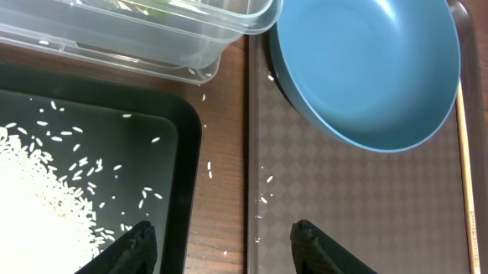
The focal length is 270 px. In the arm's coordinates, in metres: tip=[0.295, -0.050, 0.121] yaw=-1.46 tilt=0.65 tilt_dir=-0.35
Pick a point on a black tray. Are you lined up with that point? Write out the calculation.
Black tray: pixel (19, 88)
Going straight down, the gripper lands at: (168, 199)
Gap right in the picture ≈ -0.107 m
Gap up in the picture ≈ 0.079 m
Picture right, in the arm's axes = (cos(yaw), sin(yaw)) = (cos(-1.46), sin(-1.46)) = (0.111, -0.994)
Picture up, in the arm's axes = (-sin(yaw), cos(yaw)) = (0.994, 0.111)
Move = gap right × picture right + gap up × picture up = -0.107 × (0.111, -0.994) + 0.079 × (0.994, 0.111) = (0.067, 0.115) m
New position = tip + move = (0.295, -0.050) + (0.067, 0.115) = (0.362, 0.065) m
Length of the move = √(0.067² + 0.115²) = 0.133 m
Lined up (within 0.02 m)? 0.133 ≥ 0.02, so no
